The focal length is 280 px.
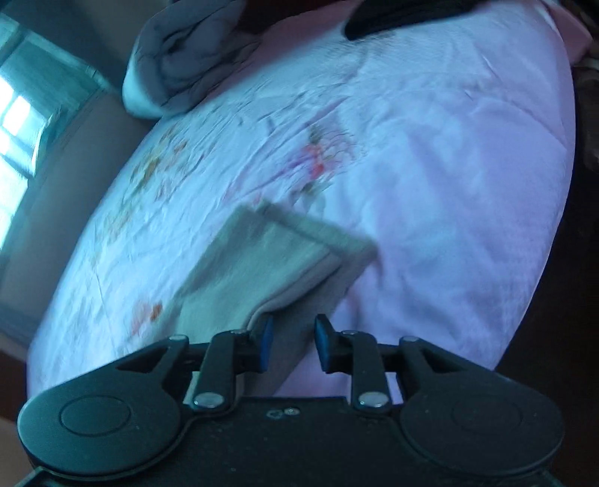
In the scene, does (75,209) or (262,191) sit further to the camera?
(75,209)

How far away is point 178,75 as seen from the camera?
0.658 m

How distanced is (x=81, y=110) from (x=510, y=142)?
6.316ft

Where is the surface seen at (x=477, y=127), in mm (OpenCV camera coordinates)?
(151, -103, 173)

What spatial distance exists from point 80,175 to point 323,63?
5.257ft

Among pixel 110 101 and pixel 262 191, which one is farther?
pixel 110 101

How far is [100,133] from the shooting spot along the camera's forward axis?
1.283 meters

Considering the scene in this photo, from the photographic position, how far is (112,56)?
1076mm

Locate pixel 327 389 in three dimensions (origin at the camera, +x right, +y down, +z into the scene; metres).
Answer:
(0.019, 0.073, 0.136)

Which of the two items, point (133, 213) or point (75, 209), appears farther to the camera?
point (75, 209)

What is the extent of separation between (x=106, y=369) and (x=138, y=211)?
562mm

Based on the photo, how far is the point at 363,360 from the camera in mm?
76

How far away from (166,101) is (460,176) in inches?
32.06

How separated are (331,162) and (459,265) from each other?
156mm

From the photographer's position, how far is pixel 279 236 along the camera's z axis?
0.657 feet

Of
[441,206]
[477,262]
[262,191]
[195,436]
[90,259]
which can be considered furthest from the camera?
[90,259]

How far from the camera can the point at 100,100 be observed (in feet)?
3.953

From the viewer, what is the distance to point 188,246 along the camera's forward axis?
1.041 feet

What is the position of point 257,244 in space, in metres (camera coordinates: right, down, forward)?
(-0.026, -0.007, 0.207)

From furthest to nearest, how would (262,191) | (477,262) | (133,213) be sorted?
1. (133,213)
2. (262,191)
3. (477,262)

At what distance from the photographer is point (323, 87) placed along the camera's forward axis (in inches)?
13.58

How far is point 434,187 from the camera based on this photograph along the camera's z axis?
175 millimetres

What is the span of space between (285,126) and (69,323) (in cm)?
72.5
